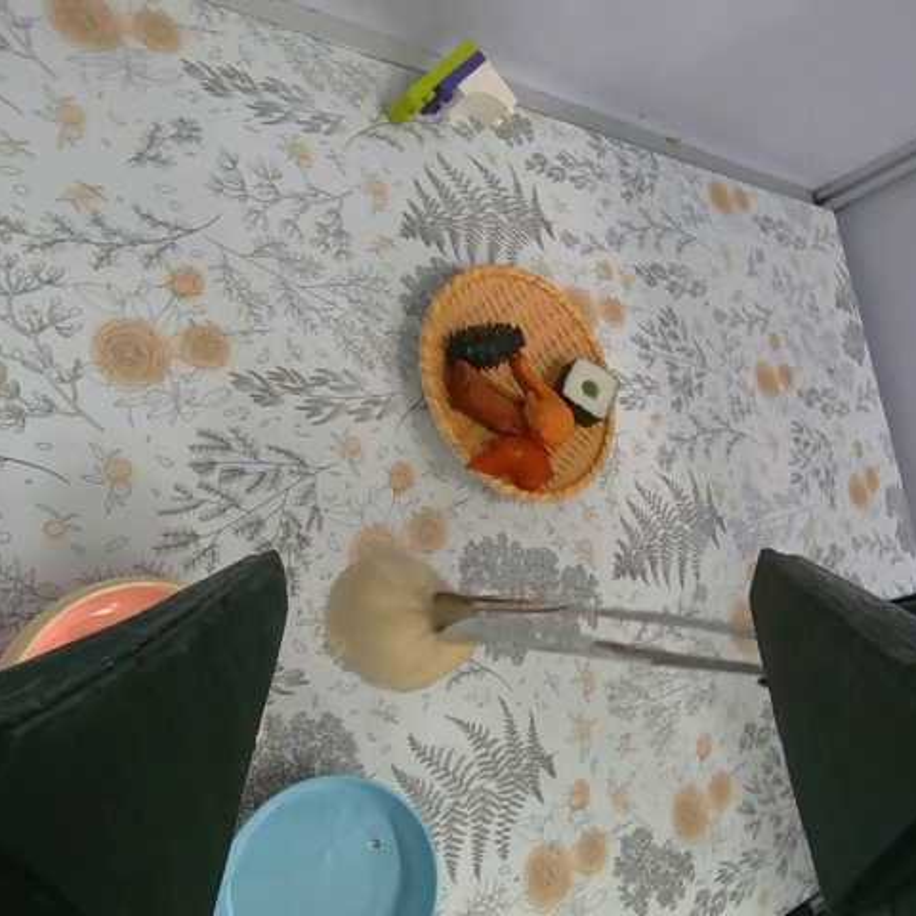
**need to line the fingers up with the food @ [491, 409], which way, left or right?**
left

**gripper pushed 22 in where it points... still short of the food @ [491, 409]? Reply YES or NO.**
NO

